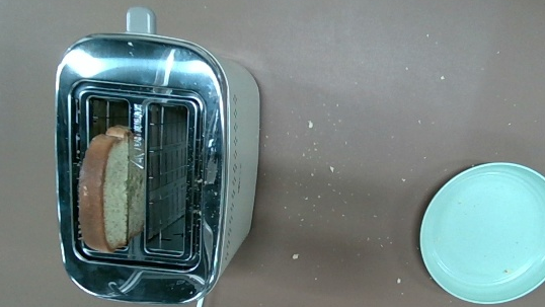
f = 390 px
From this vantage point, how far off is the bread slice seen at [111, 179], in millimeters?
About 316 mm.
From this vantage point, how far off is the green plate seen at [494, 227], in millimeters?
About 539 mm.
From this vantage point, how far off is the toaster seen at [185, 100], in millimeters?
About 336 mm.
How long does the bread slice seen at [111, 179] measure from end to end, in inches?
close to 4.1 in
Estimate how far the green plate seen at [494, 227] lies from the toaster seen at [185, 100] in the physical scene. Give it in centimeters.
About 42.8 cm, straight-line.
